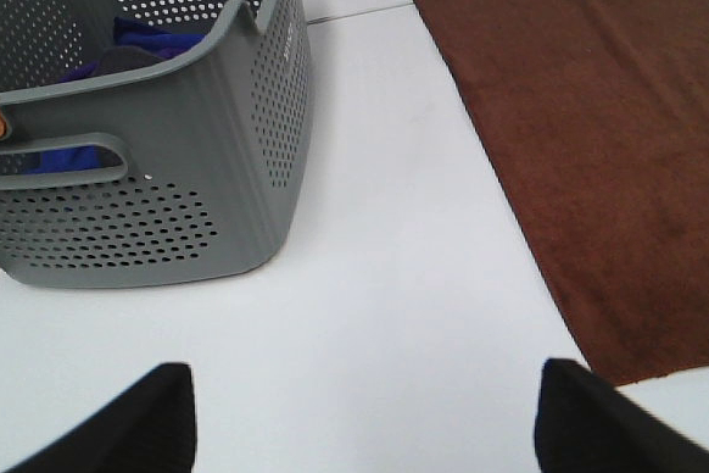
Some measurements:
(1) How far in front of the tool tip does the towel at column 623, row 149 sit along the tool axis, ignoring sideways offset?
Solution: Approx. 298 mm
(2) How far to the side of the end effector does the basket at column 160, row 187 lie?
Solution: Left 107 mm
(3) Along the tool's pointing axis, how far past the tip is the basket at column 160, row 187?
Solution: Approx. 215 mm
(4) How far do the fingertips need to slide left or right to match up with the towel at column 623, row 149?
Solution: Right 178 mm
